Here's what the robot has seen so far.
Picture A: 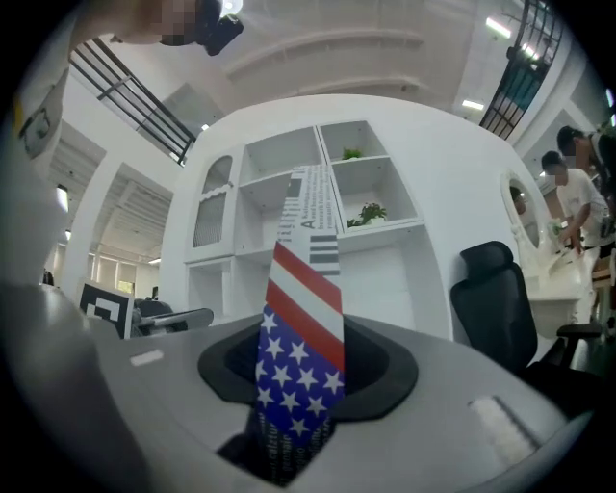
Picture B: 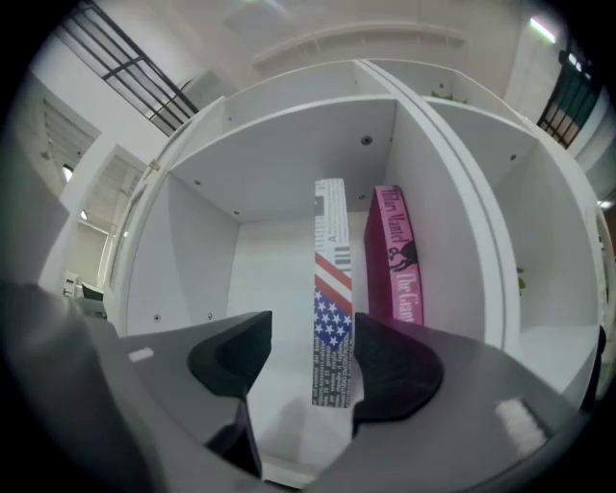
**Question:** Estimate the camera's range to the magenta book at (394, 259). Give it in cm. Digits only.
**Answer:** 13.6

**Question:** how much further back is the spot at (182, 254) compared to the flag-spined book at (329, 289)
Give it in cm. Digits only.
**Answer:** 10.8

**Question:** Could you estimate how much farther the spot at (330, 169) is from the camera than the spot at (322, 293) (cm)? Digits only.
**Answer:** 8.9

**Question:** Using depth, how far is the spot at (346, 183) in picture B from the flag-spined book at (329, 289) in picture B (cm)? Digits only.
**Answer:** 19.8

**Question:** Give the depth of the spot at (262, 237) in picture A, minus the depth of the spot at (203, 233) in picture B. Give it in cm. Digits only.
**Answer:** 48.2

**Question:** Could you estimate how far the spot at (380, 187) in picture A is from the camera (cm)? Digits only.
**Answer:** 68.3

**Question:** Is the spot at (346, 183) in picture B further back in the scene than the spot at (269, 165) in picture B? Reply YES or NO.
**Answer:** YES.

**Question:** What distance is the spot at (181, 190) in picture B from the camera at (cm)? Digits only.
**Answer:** 23.4

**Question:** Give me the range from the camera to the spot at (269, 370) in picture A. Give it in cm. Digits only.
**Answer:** 6.6

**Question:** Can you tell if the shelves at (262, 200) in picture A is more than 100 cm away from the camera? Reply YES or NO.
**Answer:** NO.

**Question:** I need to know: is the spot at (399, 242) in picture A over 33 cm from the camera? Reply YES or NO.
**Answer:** YES.

